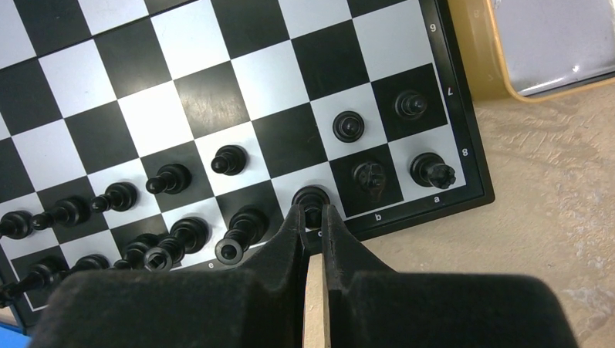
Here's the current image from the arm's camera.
How far does the camera sit from the surface at <286, 152> in centimetres? Just the number.
17.3
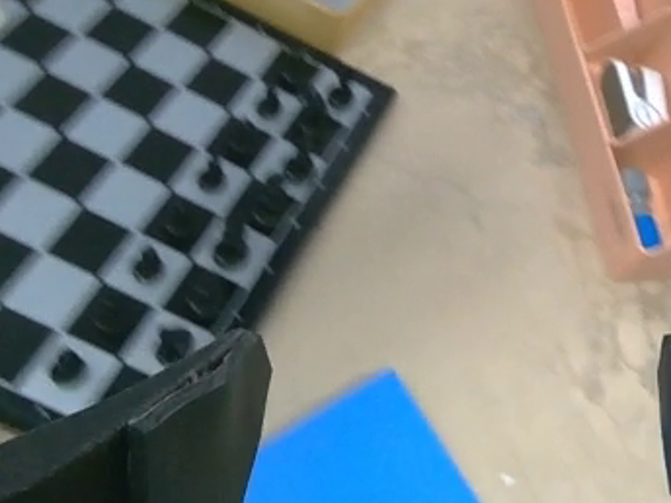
How far does the camera sit from the surface at <322, 14> in centimetres? Just the number.
52.8
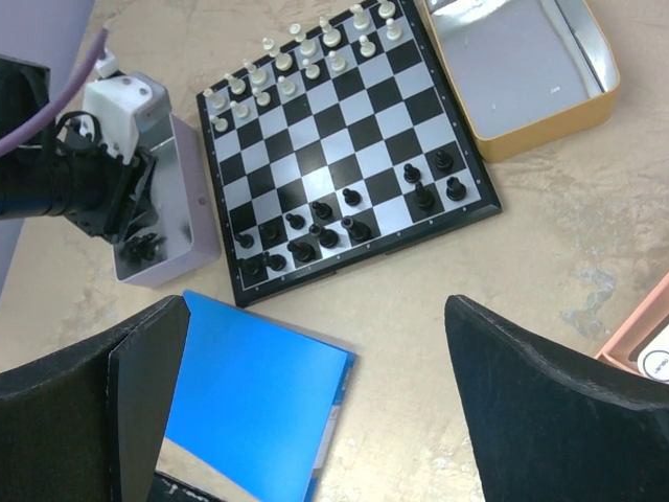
How far does the camera sit from the surface at <116, 417> in centimetres? Just the number.
9.6
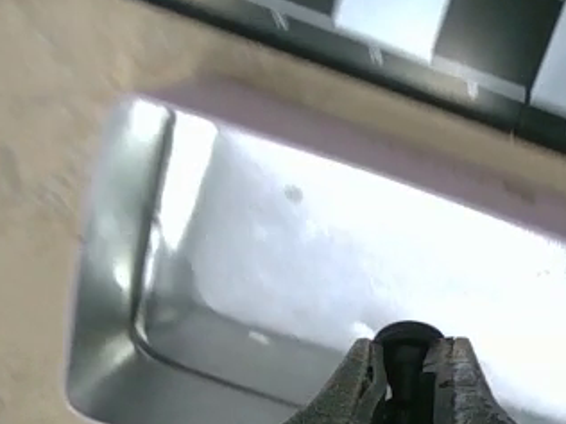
How far does the camera sit from the surface at <321, 321> in centimetres? Just the number.
28.8
